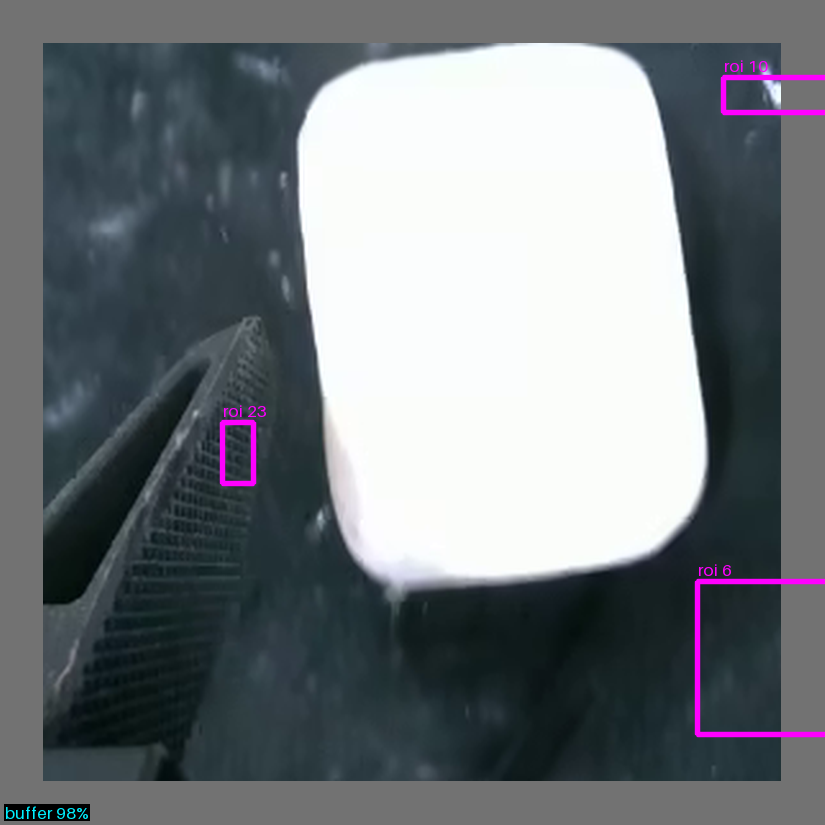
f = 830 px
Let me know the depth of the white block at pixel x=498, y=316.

13.3 cm

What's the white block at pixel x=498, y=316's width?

6.1 cm

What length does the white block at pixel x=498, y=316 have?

8.9 cm

